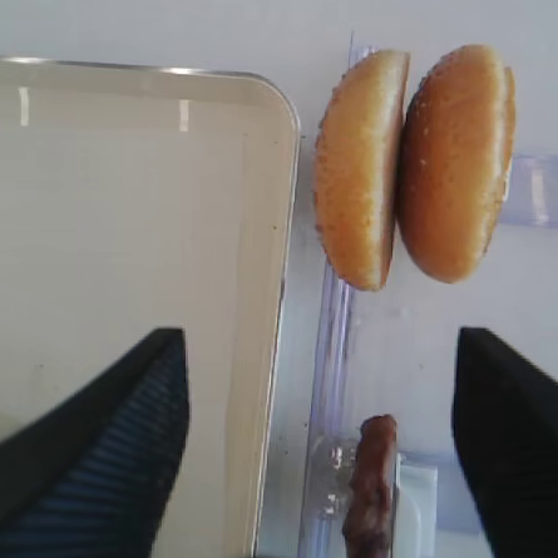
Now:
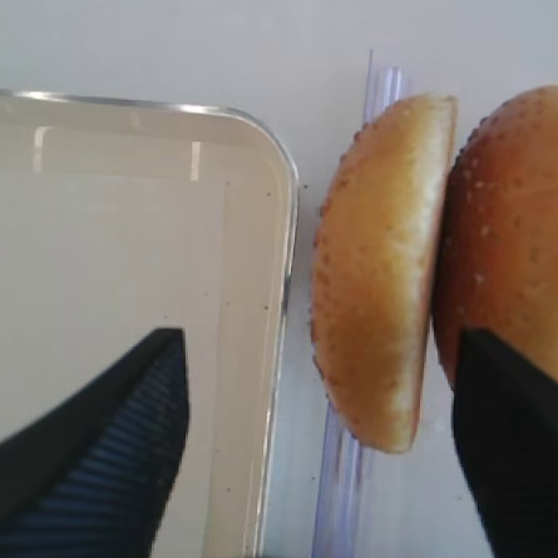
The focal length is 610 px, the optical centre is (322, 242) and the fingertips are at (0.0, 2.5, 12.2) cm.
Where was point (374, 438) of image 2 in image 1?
[355, 268]
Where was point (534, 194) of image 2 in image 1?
[455, 104]
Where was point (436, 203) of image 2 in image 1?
[394, 108]
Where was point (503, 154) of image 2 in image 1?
[438, 85]
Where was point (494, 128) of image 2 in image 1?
[434, 71]
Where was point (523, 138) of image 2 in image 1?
[450, 73]
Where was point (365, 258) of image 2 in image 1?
[349, 140]
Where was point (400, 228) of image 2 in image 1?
[371, 120]
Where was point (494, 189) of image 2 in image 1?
[432, 106]
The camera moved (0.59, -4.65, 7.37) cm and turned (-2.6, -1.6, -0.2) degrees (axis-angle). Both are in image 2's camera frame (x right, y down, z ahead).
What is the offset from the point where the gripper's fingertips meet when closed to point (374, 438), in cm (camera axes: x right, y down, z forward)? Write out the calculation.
Match in image 1: (355, 268)
Lens distortion: small
With the camera's turn undone = (355, 268) rotated by (2.6, 1.6, 0.2) degrees = (372, 240)
Shift in y = 240 − 438 = -198 px
Pixels from centre = 240 − 242 = -2 px
Depth = (focal length × move down − pixels from centre × move ahead) / shift = (610 × (-4.65) − (-2) × 7.37) / (-198) = (-2836.5 − (-14.74)) / (-198) = -2821.76 / (-198) = 14.3 cm
Right of the camera = (x − centre x) × depth / focal length = (374 − 322) × 14.3 / 610 = 1.2 cm
Down from the camera = (y − centre y) × depth / focal length = (438 − 242) × 14.3 / 610 = 4.6 cm
Offset = (right, down, depth) − fingertips = (1.2, 4.6, 14.3) − (0.0, 2.5, 12.2) = (1.2, 2.1, 2.1) cm
Would closing now pinch that exact spot? no
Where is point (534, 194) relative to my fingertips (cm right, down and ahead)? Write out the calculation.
Match in image 1: (455, 104)
Lens distortion: small
With the camera's turn undone = (455, 104) rotated by (2.6, 1.6, 0.2) degrees = (475, 74)
Shift in y = 74 − 194 = -120 px
Pixels from centre = 74 − 242 = -168 px
Depth = (focal length × move down − pixels from centre × move ahead) / shift = (610 × (-4.65) − (-168) × 7.37) / (-120) = (-2836.5 − (-1238.16)) / (-120) = -1598.34 / (-120) = 13.3 cm
Right of the camera = (x − centre x) × depth / focal length = (534 − 322) × 13.3 / 610 = 4.6 cm
Down from the camera = (y − centre y) × depth / focal length = (194 − 242) × 13.3 / 610 = -1.0 cm
Offset = (right, down, depth) − fingertips = (4.6, -1.0, 13.3) − (0.0, 2.5, 12.2) = (4.6, -3.5, 1.1) cm
Would closing now pinch that exact spot? no
